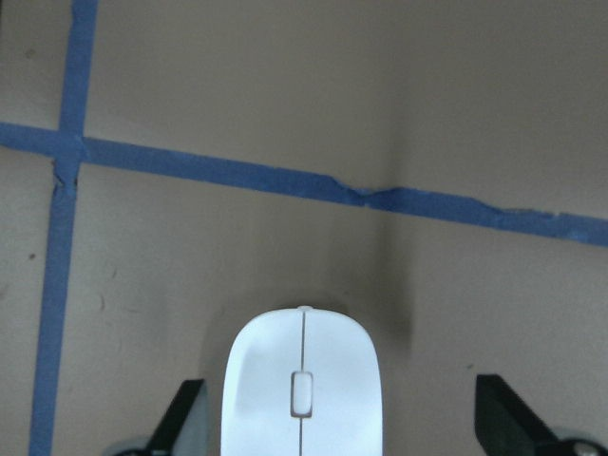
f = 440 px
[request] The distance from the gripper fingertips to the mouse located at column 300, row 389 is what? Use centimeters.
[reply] 1.5 cm in a straight line.
